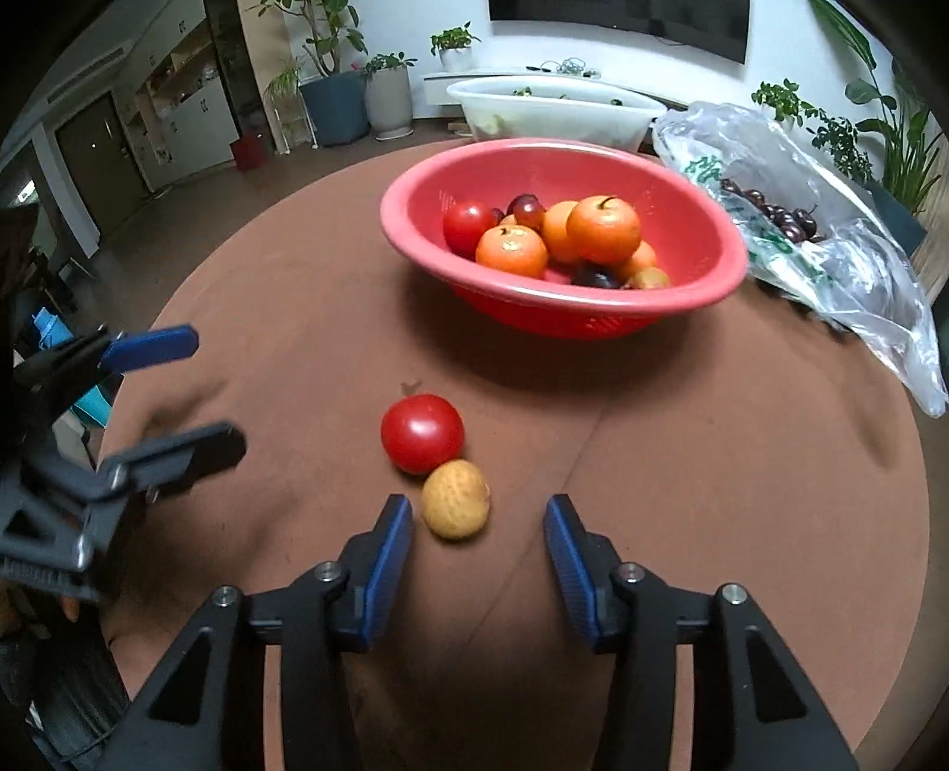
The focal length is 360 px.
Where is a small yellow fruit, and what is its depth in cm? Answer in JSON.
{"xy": [455, 500], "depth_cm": 11.3}
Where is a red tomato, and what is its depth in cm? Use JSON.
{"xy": [423, 433], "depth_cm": 12.5}
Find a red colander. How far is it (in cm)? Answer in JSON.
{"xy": [594, 301], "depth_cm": 10.9}
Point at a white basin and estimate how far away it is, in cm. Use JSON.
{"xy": [552, 116], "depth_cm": 22.4}
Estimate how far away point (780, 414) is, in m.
0.145
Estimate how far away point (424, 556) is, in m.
0.127
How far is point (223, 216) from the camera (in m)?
1.507
